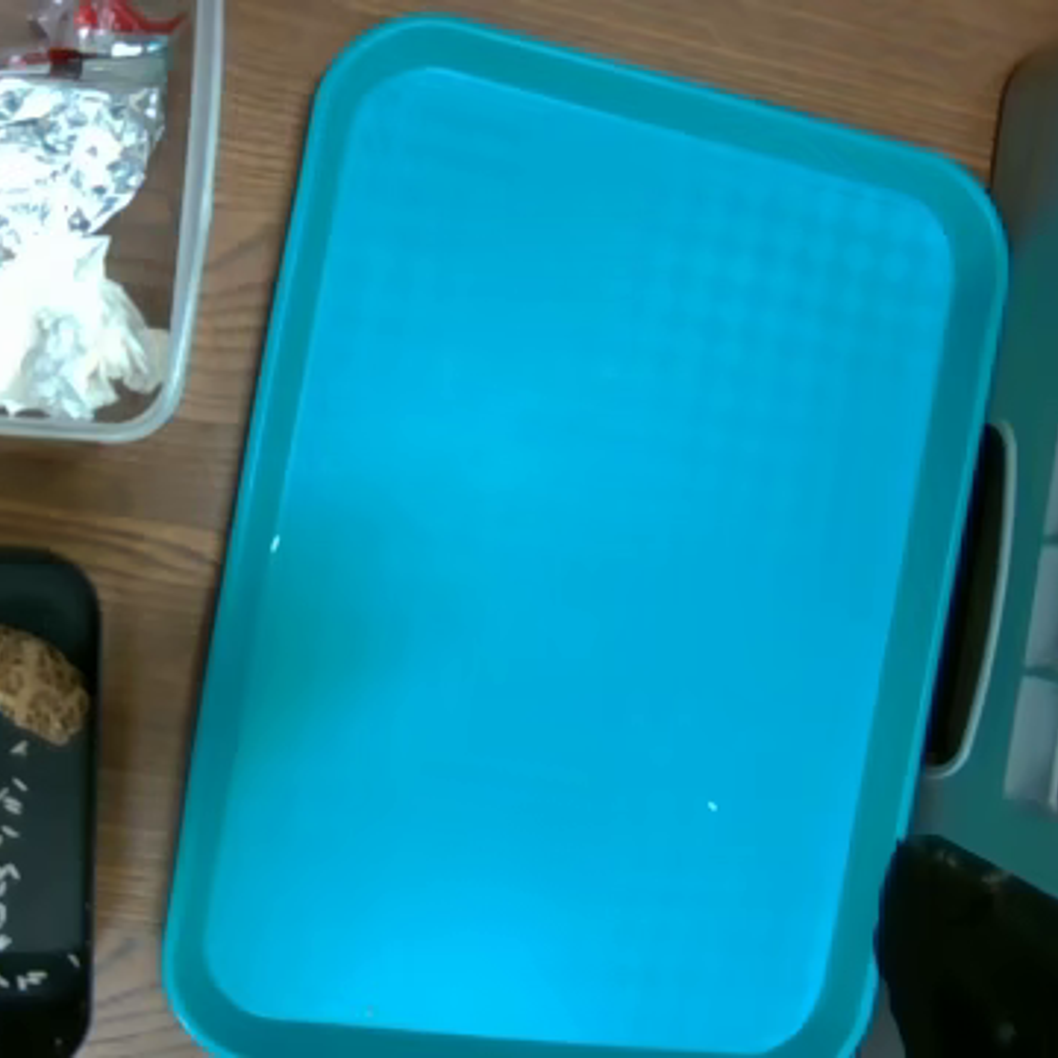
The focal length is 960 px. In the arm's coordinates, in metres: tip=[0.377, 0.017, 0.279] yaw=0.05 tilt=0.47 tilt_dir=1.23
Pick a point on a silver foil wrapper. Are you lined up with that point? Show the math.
Silver foil wrapper: at (4, 151)
Where the gripper would land: (285, 599)
Gap right in the picture ≈ -0.091 m
Gap up in the picture ≈ 0.145 m
Picture right, in the arm's axes = (cos(yaw), sin(yaw)) = (cos(0.05), sin(0.05)) = (0.999, 0.050)
Picture up, in the arm's axes = (-sin(yaw), cos(yaw)) = (-0.050, 0.999)
Move = gap right × picture right + gap up × picture up = -0.091 × (0.999, 0.050) + 0.145 × (-0.050, 0.999) = (-0.098, 0.140) m
Goal = tip + move = (0.377, 0.017) + (-0.098, 0.140) = (0.279, 0.157) m
Distance to move = √((-0.098)² + 0.140²) = 0.171 m
Lined up (within 0.02 m)? 0.171 ≥ 0.02, so no
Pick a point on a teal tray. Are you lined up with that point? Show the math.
Teal tray: at (633, 351)
Where the gripper would land: (285, 599)
Gap right in the picture ≈ 0.140 m
Gap up in the picture ≈ 0.102 m
Picture right, in the arm's axes = (cos(yaw), sin(yaw)) = (cos(0.05), sin(0.05)) = (0.999, 0.050)
Picture up, in the arm's axes = (-sin(yaw), cos(yaw)) = (-0.050, 0.999)
Move = gap right × picture right + gap up × picture up = 0.140 × (0.999, 0.050) + 0.102 × (-0.050, 0.999) = (0.135, 0.109) m
Goal = tip + move = (0.377, 0.017) + (0.135, 0.109) = (0.512, 0.126) m
Distance to move = √(0.135² + 0.109²) = 0.174 m
Lined up (within 0.02 m)? 0.174 ≥ 0.02, so no
